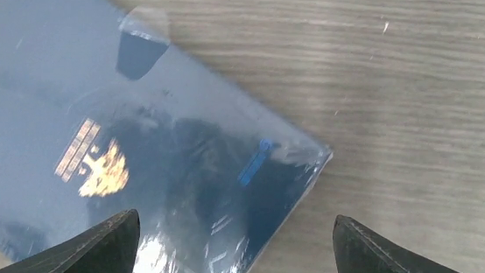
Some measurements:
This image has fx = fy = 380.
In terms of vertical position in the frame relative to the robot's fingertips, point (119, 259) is further down.
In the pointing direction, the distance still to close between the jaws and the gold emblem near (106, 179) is 1.5in.
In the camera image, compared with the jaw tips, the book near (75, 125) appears higher.
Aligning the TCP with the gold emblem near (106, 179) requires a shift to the left.
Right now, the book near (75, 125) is 4.1in from the gripper tips.
